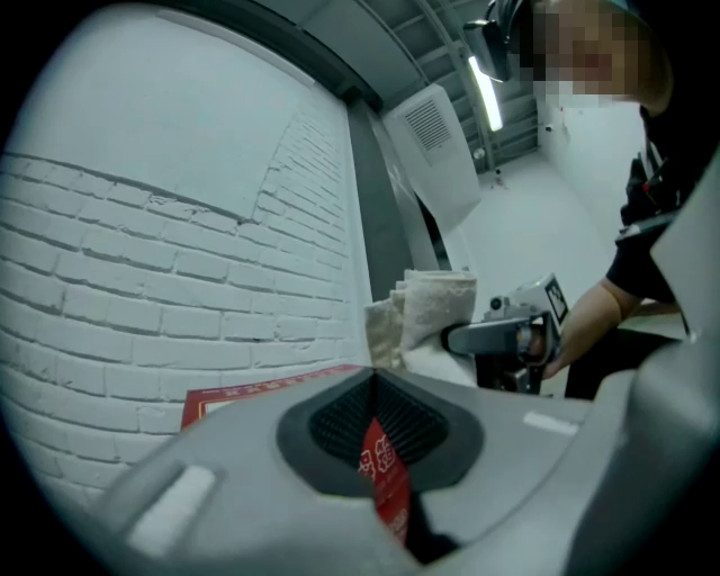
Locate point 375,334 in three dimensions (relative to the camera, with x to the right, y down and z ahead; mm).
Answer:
(10, 48, 161)

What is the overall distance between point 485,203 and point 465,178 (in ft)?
2.44

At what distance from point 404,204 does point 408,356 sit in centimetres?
74.8

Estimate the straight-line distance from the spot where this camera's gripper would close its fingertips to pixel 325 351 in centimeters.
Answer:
41.2

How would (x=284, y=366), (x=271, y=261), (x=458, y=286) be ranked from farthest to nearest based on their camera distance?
(x=271, y=261) → (x=284, y=366) → (x=458, y=286)

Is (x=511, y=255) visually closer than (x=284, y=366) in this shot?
No

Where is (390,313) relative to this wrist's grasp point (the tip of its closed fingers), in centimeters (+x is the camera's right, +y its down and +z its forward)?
(1.7, -2.7, 4.8)

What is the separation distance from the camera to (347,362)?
0.52 metres

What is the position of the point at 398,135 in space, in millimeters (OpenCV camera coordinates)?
(388, -1719, 1546)

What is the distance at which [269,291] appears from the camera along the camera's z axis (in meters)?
0.40

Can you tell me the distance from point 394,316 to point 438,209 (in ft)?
10.68

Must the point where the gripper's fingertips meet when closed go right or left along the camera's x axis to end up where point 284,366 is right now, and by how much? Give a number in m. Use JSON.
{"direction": "left", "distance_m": 0.207}

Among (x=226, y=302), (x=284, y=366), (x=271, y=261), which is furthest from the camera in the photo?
(x=271, y=261)

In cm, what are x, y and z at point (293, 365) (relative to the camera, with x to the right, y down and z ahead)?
(-18.2, 20.2, 38.9)

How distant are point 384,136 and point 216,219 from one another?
1.33m

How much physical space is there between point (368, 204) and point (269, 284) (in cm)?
59.9

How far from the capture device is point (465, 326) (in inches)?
5.53

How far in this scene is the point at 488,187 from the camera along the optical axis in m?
2.39

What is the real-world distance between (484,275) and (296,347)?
292.1 centimetres

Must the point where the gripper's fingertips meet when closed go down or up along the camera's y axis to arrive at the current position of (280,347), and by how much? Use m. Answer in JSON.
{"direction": "down", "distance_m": 0.099}

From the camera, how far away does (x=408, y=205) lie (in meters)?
0.79

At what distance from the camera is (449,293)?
141 mm

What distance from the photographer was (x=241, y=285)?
35.0cm

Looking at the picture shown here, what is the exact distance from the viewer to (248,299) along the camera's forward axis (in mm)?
354

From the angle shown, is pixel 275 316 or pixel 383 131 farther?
pixel 383 131

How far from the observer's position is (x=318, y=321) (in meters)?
0.49
